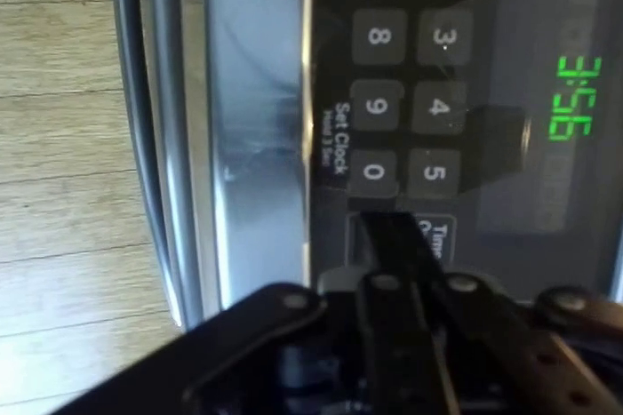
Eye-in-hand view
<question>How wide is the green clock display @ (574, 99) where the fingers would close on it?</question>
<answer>1.2cm.</answer>
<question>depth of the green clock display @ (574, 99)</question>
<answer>17.9cm.</answer>
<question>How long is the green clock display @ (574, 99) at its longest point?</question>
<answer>2.3cm.</answer>
